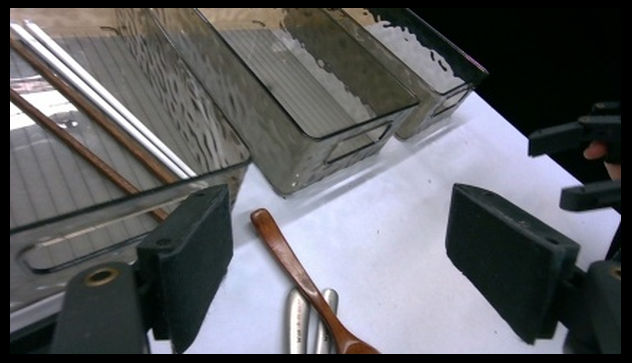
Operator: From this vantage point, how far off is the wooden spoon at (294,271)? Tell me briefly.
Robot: 230 mm from the camera.
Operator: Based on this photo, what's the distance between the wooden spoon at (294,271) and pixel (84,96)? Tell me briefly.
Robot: approx 228 mm
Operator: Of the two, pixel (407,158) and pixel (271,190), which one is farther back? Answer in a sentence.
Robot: That's pixel (407,158).
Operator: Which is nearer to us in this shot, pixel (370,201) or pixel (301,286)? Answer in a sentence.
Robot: Pixel (301,286) is nearer the lens.
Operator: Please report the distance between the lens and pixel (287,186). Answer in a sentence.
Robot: It's about 265 mm away.
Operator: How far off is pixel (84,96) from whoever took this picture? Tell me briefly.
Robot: Maybe 261 mm.
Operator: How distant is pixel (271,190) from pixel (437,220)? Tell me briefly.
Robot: Somewhere around 180 mm.
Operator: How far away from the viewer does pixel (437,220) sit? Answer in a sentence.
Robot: Its depth is about 331 mm.
